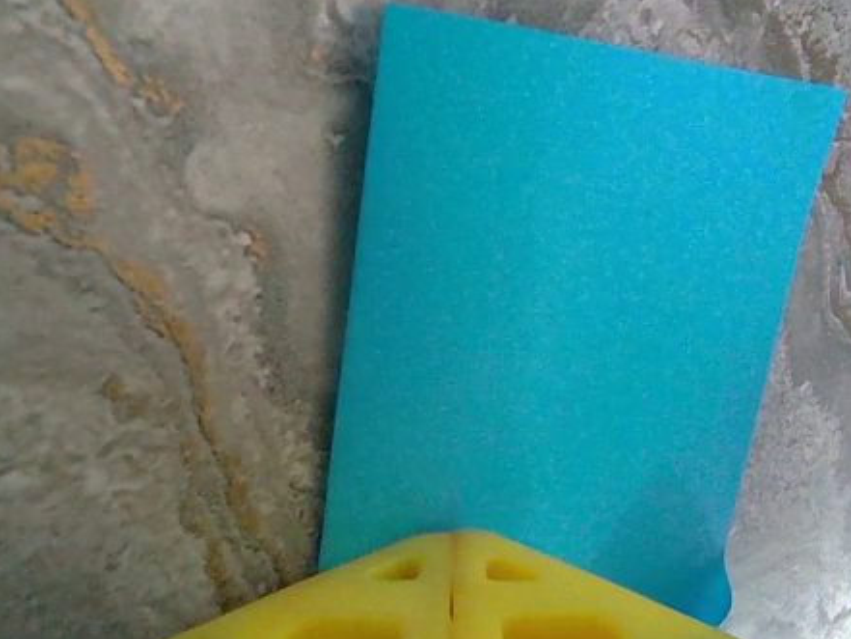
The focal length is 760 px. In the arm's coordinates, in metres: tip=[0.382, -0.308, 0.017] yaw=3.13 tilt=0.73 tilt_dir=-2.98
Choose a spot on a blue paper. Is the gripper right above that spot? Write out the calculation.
Blue paper: pixel (587, 209)
Spot straight below the gripper: (441, 573)
Gap right in the picture: about 0.014 m
Gap up in the picture: about 0.045 m
Picture right, in the arm's axes = (cos(yaw), sin(yaw)) = (cos(3.13), sin(3.13)) = (-1.000, 0.012)
Picture up, in the arm's axes = (-sin(yaw), cos(yaw)) = (-0.012, -1.000)
Move = gap right * picture right + gap up * picture up = 0.014 * (-1.000, 0.012) + 0.045 * (-0.012, -1.000) = (-0.015, -0.045) m
Target = tip + move = (0.382, -0.308) + (-0.015, -0.045) = (0.367, -0.353) m
Length of the move = sqrt((-0.015)^2 + (-0.045)^2) = 0.047 m
Lined up (within 0.02 m)? 0.047 >= 0.02, so no
